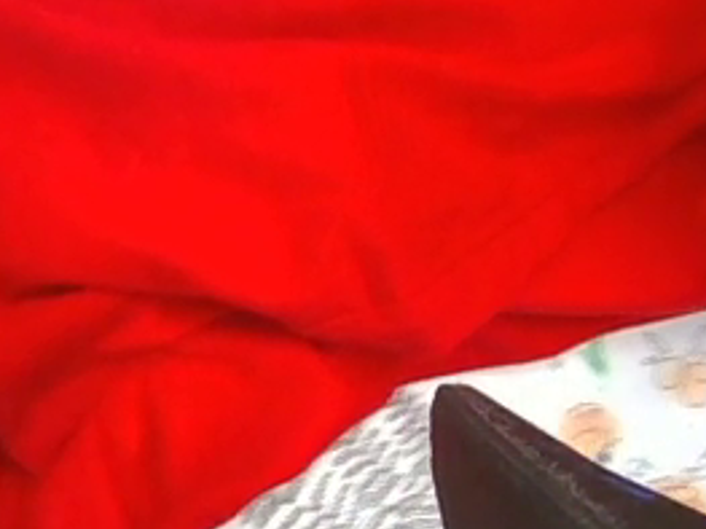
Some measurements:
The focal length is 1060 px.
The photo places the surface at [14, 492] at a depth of 0.218 meters.
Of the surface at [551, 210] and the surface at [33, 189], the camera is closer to the surface at [33, 189].
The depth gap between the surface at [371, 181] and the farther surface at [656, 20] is 0.036 meters.
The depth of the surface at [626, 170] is 0.270 meters.
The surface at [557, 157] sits 0.260 meters from the camera.
